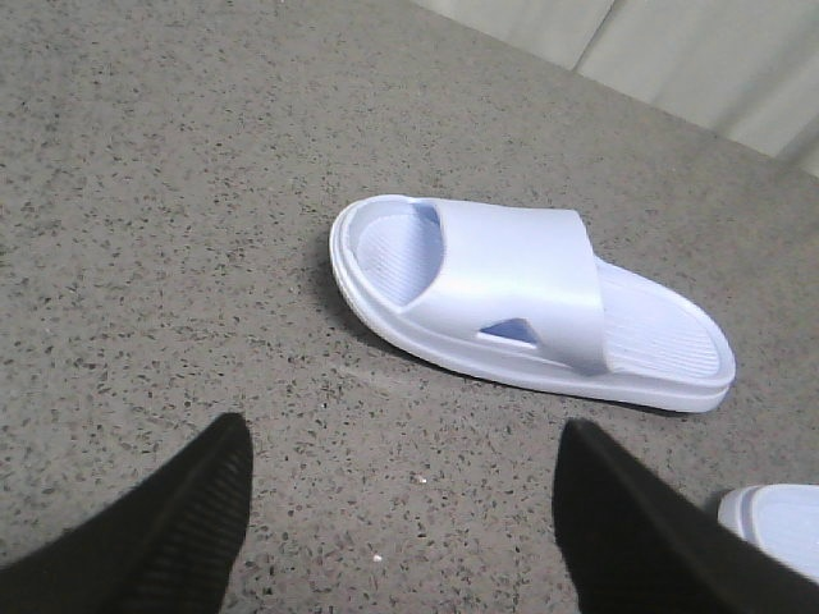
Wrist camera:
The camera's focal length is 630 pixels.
width of the slipper at [495, 293] in scene (inches): 3.6
